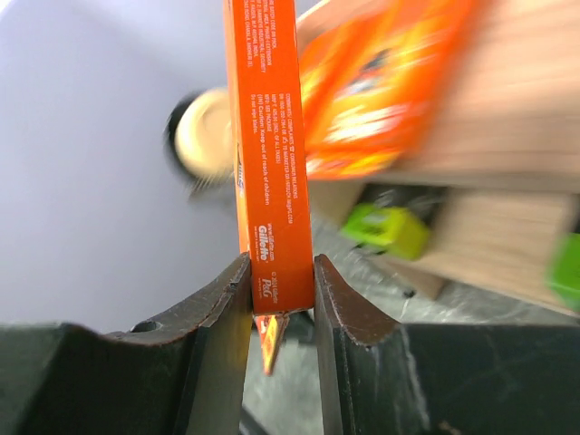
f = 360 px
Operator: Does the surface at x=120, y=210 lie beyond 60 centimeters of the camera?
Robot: yes
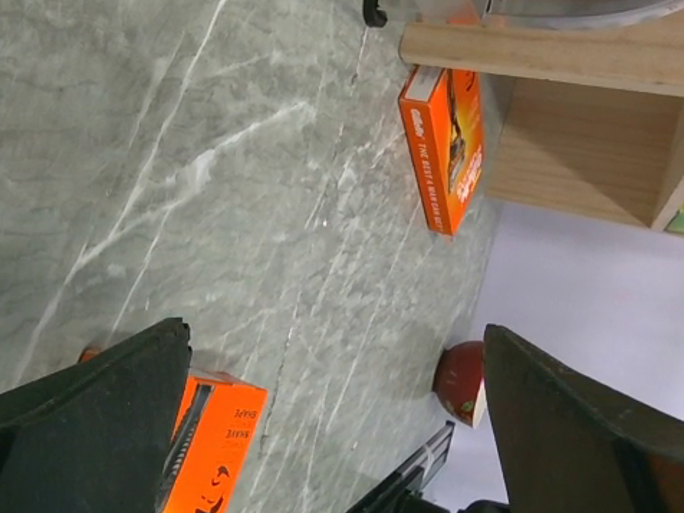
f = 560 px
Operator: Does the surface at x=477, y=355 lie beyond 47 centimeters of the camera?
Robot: yes
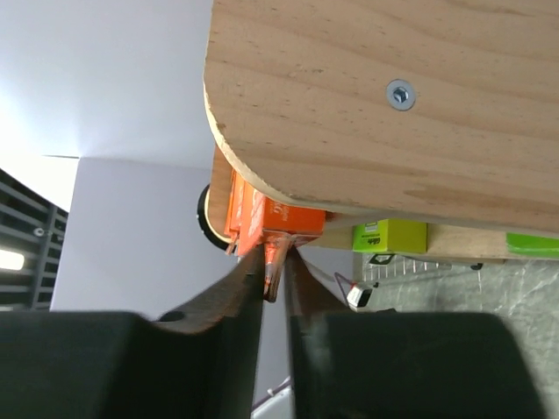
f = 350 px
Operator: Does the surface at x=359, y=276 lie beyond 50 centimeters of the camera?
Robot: yes
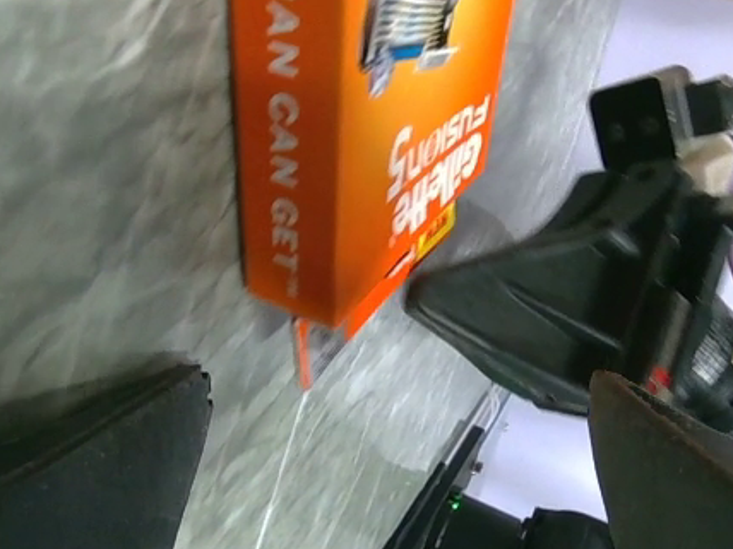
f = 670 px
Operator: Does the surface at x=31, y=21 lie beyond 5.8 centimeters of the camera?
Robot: yes
